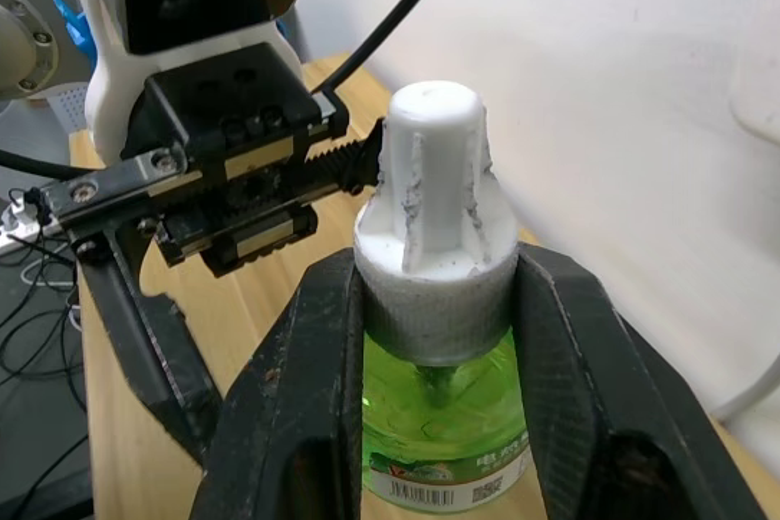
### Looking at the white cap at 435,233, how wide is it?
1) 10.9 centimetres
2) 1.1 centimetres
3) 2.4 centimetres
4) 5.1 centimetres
3

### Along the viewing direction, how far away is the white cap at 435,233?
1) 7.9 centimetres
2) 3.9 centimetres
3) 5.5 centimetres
1

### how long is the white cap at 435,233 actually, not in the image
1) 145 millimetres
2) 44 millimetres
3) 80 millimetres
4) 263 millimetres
2

